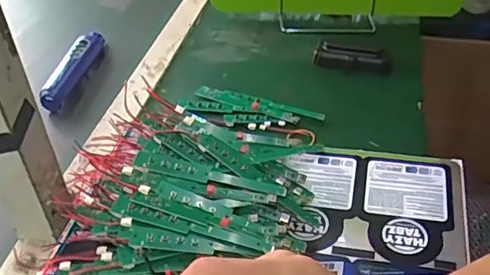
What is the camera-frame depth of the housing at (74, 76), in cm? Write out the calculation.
Edges: (100, 32), (44, 109)
Physical size across the view: about 12.6 cm
Size in the image = sqrt((100 - 44)^2 + (109 - 32)^2) = 95 px
Focal length: about 520 px
Depth = focal length * physical size / size in the image = 520 * 12.6 / 95 = 69.0 cm
